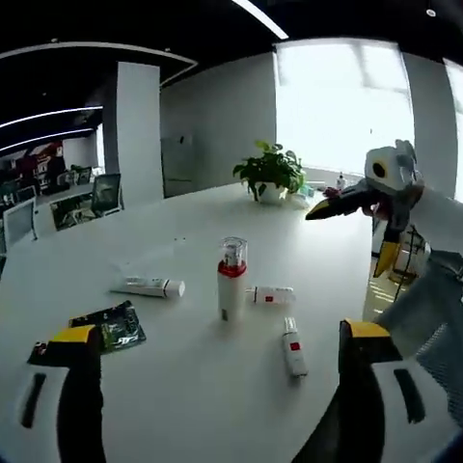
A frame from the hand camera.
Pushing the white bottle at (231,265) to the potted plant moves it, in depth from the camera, farther
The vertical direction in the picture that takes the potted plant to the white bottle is down.
